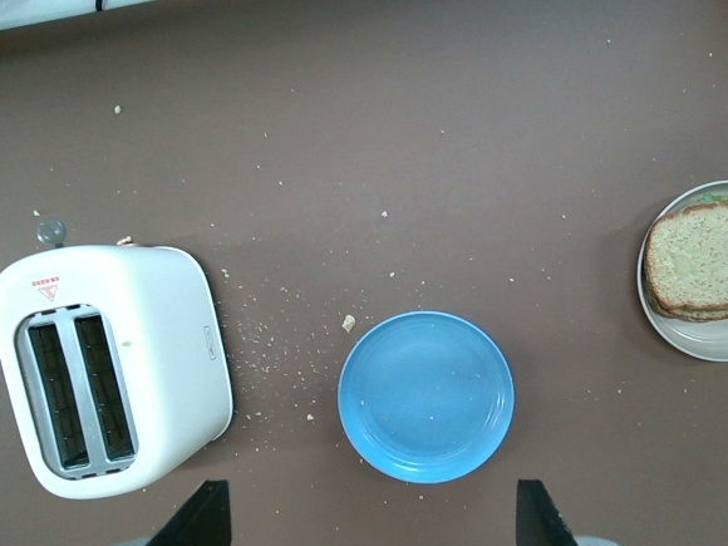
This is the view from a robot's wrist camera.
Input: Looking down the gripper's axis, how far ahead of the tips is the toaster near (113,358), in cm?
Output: The toaster near (113,358): 24.4 centimeters.
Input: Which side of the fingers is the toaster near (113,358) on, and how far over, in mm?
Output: It's 237 millimeters left.
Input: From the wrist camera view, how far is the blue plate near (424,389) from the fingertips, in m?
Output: approx 0.401 meters
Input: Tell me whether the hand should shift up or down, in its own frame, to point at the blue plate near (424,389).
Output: Shift down.
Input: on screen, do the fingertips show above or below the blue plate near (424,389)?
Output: In the picture, the fingertips are below the blue plate near (424,389).
